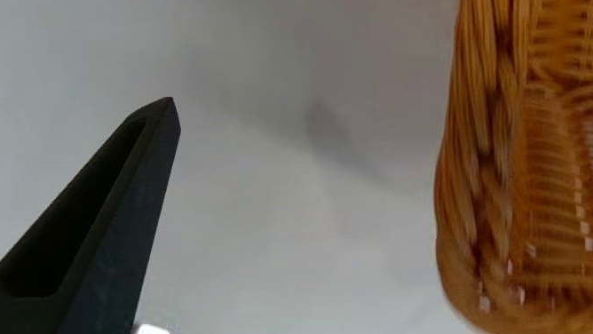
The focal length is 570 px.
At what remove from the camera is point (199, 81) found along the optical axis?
0.658ft

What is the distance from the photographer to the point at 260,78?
200 mm

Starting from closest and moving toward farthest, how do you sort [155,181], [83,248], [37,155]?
[83,248] → [155,181] → [37,155]

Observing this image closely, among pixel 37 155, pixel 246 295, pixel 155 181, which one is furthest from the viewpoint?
pixel 246 295

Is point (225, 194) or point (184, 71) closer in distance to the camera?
point (184, 71)

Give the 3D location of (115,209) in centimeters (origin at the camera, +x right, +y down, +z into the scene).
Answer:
(-2.7, 0.6, 9.2)

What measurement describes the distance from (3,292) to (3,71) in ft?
0.463

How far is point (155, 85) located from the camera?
0.660 feet

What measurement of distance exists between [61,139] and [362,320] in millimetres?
148

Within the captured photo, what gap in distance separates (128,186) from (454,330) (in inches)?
8.44

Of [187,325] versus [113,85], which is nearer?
[113,85]

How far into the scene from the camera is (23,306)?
0.076 metres

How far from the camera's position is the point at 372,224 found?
0.235 meters

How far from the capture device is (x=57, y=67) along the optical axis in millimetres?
198

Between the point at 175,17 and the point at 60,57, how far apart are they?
0.041 m

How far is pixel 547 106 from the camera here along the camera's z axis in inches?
7.12

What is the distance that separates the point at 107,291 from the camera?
88mm

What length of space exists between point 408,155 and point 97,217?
147mm

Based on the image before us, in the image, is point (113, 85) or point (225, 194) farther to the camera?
point (225, 194)

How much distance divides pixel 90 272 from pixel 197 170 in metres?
0.138

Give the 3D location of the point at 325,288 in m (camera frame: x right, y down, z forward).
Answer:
(0.013, 0.053, 0.253)

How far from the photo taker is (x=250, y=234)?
9.30 inches

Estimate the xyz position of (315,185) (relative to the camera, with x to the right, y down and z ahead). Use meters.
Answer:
(0.008, 0.007, 0.224)
